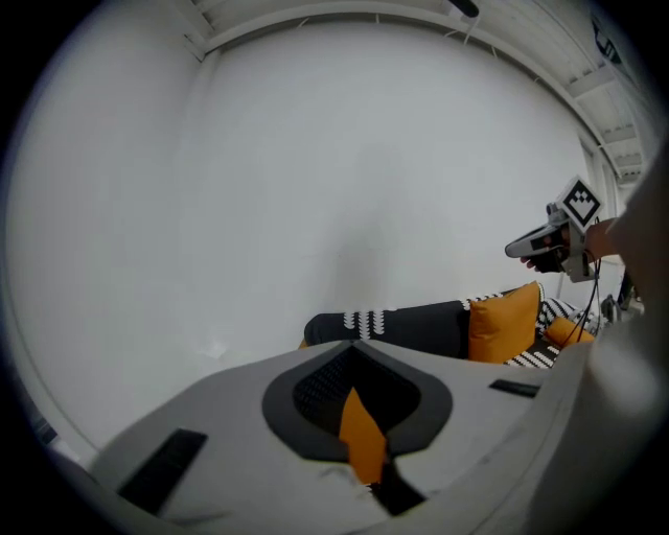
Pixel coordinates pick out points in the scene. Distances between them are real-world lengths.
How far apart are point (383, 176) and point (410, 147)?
20.8 centimetres

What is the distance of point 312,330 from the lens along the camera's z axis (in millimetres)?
666

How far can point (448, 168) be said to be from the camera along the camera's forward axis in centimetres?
60.8

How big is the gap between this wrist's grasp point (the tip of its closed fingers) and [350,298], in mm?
623

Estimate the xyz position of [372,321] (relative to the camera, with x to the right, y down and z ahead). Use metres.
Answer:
(0.148, 0.254, 0.675)

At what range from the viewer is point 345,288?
716 mm

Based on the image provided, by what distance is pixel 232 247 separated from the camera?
2.201 feet

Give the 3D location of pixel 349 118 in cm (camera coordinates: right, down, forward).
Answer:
(4.6, -67.9, 57.3)

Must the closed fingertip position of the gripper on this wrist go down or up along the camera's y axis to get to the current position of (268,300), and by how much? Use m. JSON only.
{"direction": "down", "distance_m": 0.121}

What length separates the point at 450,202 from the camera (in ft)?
2.10

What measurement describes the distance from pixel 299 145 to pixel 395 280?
0.76 meters

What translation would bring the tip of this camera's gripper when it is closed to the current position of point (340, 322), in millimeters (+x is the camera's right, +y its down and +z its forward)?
(-5, 204, 566)

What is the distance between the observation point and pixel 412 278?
2.322 ft

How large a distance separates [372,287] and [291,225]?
1.525ft

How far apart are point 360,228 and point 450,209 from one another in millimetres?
455

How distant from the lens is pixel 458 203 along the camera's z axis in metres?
0.64

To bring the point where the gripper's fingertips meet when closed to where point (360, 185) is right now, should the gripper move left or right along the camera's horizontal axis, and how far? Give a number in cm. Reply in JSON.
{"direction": "right", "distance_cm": 8.0}

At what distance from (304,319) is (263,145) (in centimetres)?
85.5

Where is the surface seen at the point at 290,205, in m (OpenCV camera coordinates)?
(-0.217, -0.261, 0.649)

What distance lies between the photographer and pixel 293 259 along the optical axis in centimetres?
69.1

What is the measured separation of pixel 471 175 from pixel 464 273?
20.49 inches

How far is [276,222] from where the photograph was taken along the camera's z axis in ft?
2.17
